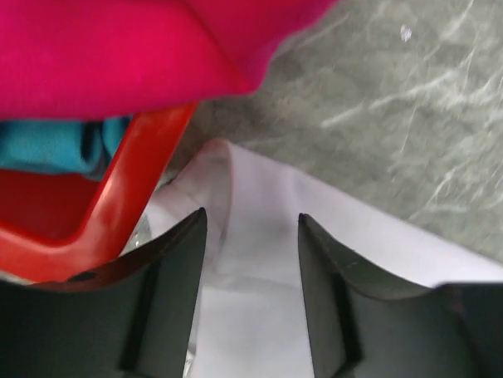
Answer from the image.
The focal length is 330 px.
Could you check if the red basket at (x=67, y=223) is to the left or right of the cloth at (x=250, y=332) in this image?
Left
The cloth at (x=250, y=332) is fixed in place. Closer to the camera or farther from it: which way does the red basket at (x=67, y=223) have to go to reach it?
Farther
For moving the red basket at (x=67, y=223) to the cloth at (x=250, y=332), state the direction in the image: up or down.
Down
